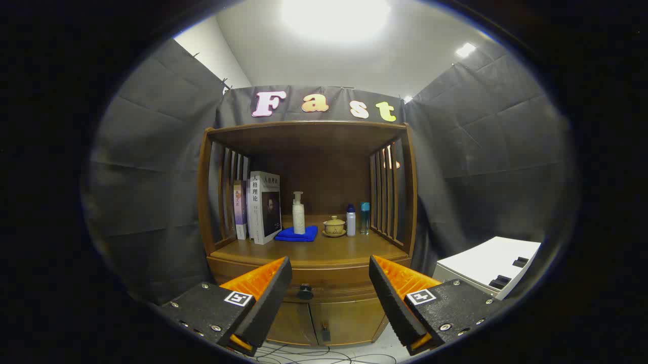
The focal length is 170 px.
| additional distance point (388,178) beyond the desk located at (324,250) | 66 mm |
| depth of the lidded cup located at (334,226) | 574 mm |
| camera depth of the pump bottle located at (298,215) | 591 mm |
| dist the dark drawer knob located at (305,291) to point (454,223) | 1055 mm |
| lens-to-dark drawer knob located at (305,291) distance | 273 mm |
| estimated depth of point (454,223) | 849 mm |
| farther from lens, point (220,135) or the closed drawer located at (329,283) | point (220,135) |
